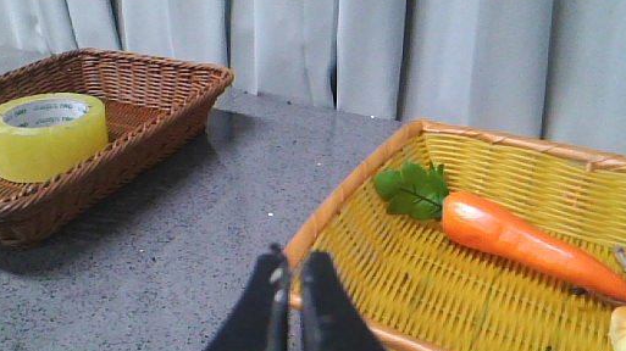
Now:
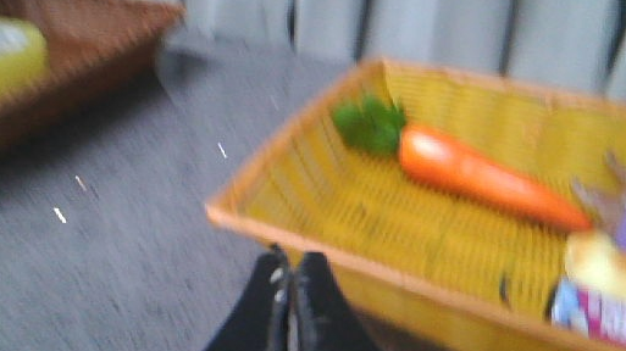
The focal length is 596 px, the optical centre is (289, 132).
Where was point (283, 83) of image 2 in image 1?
[326, 143]
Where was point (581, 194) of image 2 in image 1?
[624, 260]
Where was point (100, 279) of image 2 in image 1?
[162, 348]
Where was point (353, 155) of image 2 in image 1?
[395, 221]
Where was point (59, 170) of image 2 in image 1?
[120, 236]
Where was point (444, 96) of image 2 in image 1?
[484, 159]
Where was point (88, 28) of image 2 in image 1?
[143, 93]
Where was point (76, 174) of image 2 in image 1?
[136, 240]
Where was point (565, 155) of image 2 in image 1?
[607, 218]
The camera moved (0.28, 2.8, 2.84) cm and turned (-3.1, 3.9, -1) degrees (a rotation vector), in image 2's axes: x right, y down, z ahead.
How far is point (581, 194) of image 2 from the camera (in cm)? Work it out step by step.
In image 1: (624, 260)
Lens distortion: small
Without the rotation = (624, 260) rotated by (3.1, -3.9, 1) degrees = (568, 228)
Disparity in y = 228 - 194 = 34 px
Pixels from centre = 228 - 132 = 96 px
Depth = (focal length * move down - pixels from centre * move ahead) / disparity = (596 * 2.8 - 96 * 2.84) / 34 = (1668.8 - 272.64) / 34 = 1396.16 / 34 = 41.1 cm
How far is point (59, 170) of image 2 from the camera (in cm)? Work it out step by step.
In image 1: (120, 236)
Lens distortion: small
Without the rotation = (120, 236) rotated by (3.1, -3.9, 1) degrees = (75, 202)
Disparity in y = 202 - 170 = 32 px
Pixels from centre = 202 - 132 = 70 px
Depth = (focal length * move down - pixels from centre * move ahead) / disparity = (596 * 2.8 - 70 * 2.84) / 32 = (1668.8 - 198.8) / 32 = 1470 / 32 = 45.9 cm
